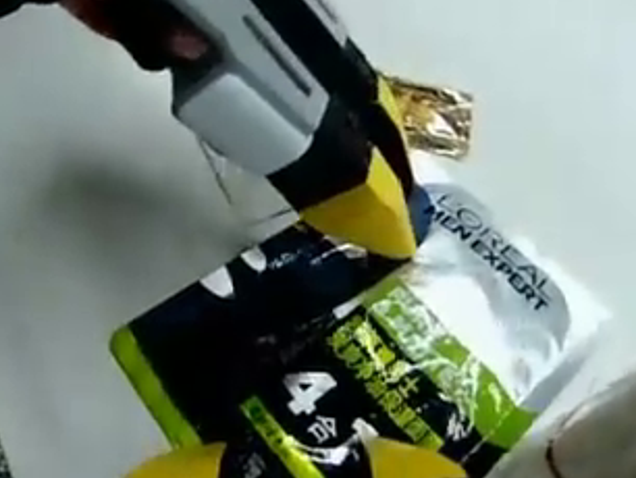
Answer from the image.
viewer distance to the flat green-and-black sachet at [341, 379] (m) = 0.13
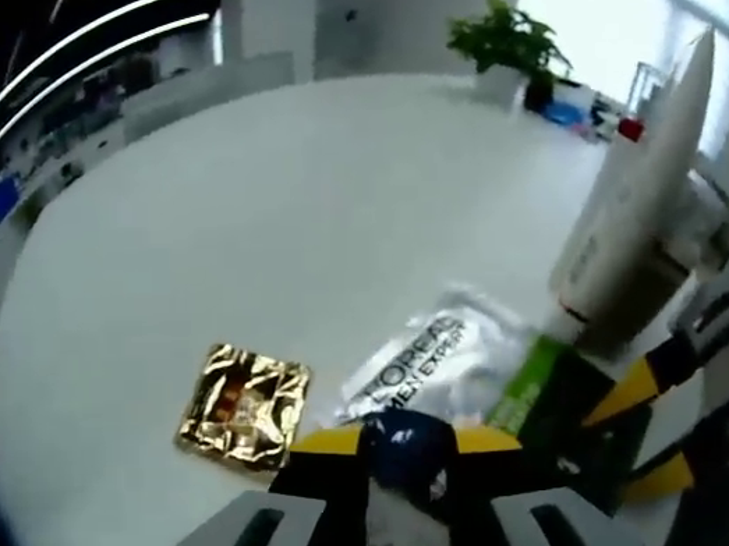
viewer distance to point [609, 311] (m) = 0.11
